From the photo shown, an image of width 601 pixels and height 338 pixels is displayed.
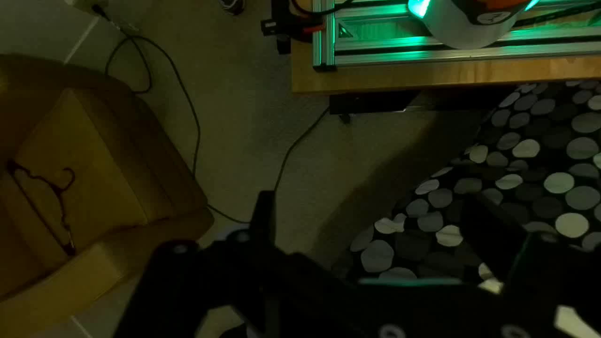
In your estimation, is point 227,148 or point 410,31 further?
point 227,148

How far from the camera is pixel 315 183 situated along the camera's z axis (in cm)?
142.4

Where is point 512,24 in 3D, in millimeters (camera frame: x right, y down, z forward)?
(303, -212, 499)

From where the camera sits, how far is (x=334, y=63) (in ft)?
1.908

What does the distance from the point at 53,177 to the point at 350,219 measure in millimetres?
1112

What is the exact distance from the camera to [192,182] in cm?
148.7

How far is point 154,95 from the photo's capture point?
5.047 ft

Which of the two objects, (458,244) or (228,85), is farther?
(228,85)

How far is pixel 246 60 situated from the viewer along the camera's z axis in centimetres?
143.6

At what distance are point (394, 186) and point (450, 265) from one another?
0.700 metres

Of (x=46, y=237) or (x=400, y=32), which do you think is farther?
(x=46, y=237)

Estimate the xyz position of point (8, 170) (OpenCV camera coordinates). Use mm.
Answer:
(-1096, -2, 1282)

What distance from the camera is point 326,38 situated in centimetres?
57.9

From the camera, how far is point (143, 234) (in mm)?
1097

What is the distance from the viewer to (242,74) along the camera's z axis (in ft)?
4.741

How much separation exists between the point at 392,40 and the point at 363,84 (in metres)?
0.086

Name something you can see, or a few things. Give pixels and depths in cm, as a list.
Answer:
- tan armchair [93,188]: 118.1 cm

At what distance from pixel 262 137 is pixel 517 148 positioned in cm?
98.4
